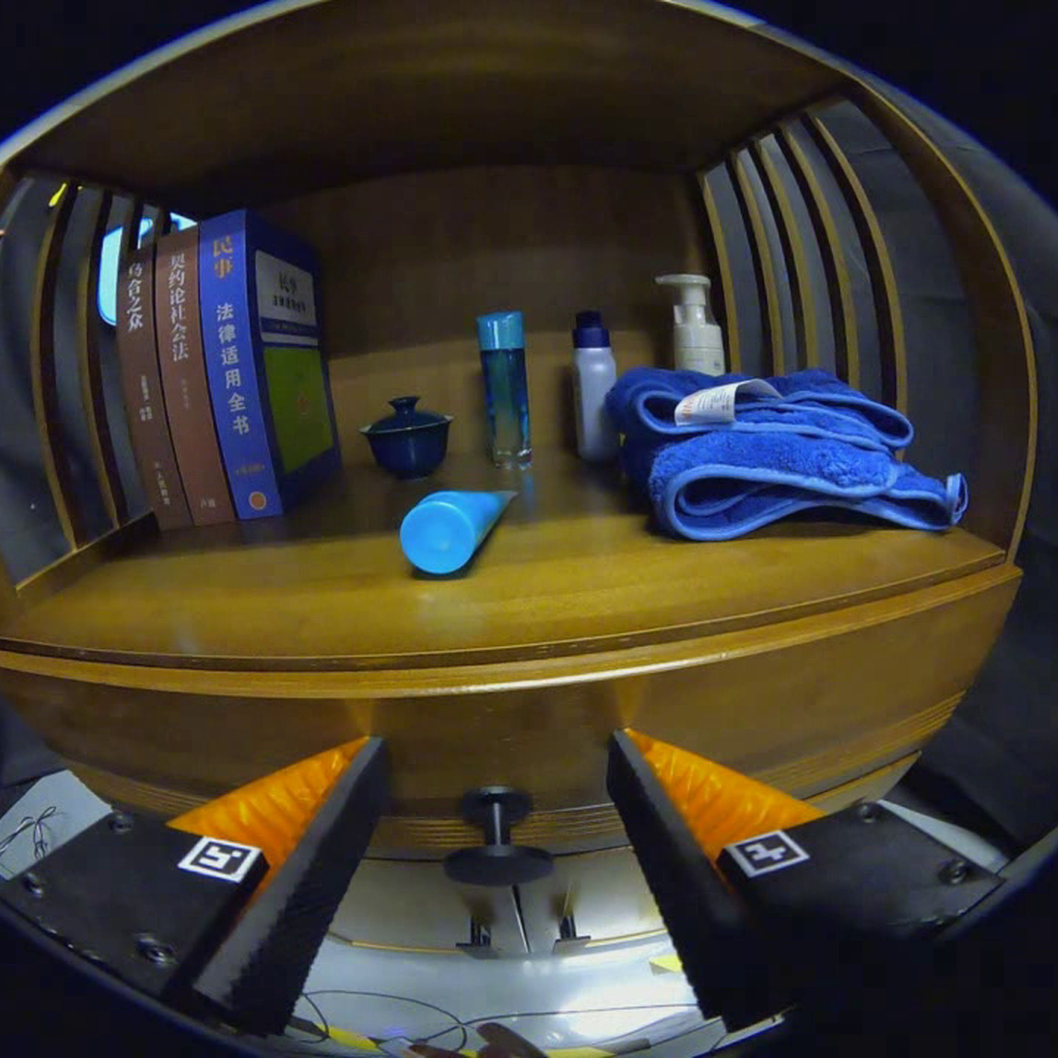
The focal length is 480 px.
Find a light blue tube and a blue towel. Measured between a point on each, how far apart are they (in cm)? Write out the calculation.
Light blue tube: at (450, 519), depth ≈ 18.6 cm
Blue towel: at (822, 409), depth ≈ 18.9 cm
Difference across the image ≈ 19.1 cm
Depth difference = 18.9 − 18.6 = 0.3 cm
Distance = √(difference across the image² + depth difference²) = √(19.1² + 0.3²) = 19.1 cm
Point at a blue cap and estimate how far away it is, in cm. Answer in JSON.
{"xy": [503, 325], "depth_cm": 32.4}
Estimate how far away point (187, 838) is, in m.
0.062
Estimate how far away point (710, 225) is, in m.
0.343
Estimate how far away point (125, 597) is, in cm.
19.2
